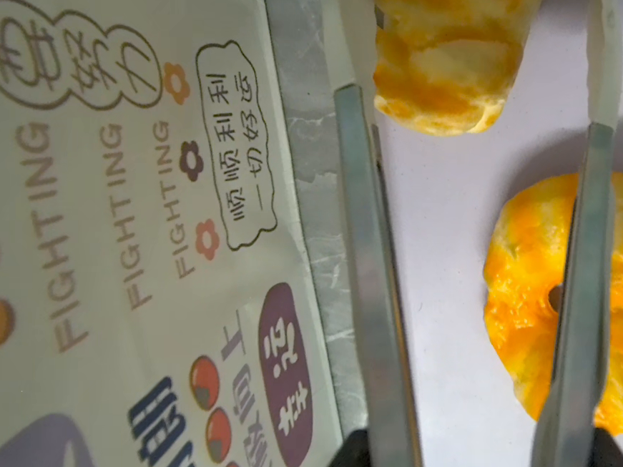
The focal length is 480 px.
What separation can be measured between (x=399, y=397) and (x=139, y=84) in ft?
0.359

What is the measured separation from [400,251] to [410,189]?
0.091 ft

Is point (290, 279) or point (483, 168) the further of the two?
point (290, 279)

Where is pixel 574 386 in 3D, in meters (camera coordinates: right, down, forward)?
(0.043, 0.025, 0.075)

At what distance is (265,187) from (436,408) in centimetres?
12.6

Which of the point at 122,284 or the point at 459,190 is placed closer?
the point at 122,284

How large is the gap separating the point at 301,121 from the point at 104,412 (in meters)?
0.133

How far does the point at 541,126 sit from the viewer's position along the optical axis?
0.185m

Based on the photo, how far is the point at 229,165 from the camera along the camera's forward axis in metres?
0.192

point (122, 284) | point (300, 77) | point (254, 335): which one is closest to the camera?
point (122, 284)

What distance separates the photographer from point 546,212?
16.8 centimetres

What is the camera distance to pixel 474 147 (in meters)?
0.198

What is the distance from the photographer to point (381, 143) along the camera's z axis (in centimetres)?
21.3

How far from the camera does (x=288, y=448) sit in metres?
0.216

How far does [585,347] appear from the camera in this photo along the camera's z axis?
0.248 ft

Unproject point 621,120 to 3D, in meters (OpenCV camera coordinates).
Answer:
(0.126, -0.043, 0.171)

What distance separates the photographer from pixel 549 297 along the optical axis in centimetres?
18.9

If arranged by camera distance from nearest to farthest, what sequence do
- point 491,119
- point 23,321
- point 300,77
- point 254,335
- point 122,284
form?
point 23,321
point 122,284
point 491,119
point 254,335
point 300,77

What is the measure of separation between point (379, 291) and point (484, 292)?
0.462 ft

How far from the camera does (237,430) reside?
17.9 centimetres

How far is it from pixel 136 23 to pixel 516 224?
138 millimetres

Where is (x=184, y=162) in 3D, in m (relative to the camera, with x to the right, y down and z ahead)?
(-0.036, -0.021, 0.167)

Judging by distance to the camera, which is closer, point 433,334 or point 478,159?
point 478,159
